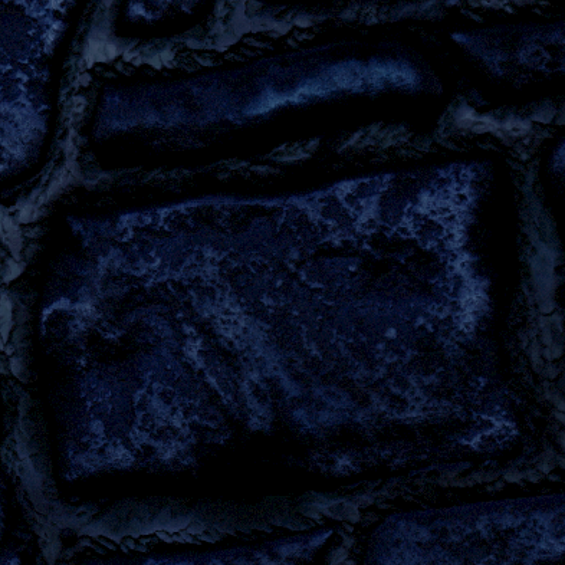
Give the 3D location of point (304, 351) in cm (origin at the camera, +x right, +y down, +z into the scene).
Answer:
(3, 12, 82)

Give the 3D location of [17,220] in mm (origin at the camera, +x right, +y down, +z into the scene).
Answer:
(-484, -112, 796)

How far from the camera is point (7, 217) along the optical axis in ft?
2.61

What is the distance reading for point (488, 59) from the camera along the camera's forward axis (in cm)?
85

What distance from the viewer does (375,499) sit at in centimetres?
82

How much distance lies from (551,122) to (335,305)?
0.48m

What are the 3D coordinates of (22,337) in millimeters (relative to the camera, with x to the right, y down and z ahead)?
(-478, 101, 792)

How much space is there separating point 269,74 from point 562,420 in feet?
2.58

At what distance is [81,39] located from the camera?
2.65 feet

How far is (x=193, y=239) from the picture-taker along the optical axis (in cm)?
81

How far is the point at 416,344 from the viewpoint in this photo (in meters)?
0.83

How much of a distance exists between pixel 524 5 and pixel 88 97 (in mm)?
767

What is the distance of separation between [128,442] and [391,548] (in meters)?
0.51

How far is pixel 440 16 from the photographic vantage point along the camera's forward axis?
84 cm

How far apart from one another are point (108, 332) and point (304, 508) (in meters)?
0.47

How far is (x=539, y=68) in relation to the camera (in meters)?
0.85

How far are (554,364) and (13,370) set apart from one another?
957mm

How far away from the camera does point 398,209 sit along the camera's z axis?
833 millimetres
